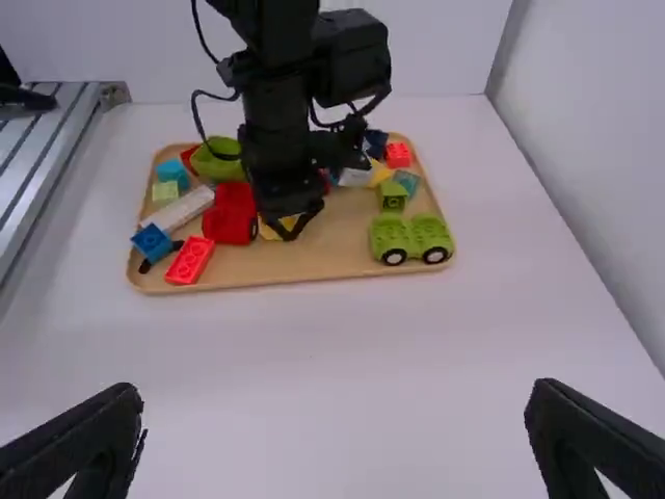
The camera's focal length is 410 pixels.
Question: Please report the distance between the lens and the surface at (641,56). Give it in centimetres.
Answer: about 44 cm

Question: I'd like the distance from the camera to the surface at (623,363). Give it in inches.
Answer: about 16 in

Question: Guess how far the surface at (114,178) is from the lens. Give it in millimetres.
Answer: about 567 mm

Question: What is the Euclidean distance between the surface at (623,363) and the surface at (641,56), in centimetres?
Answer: about 33 cm

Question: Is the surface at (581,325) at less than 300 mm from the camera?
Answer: nope

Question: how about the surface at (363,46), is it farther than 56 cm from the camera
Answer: nope

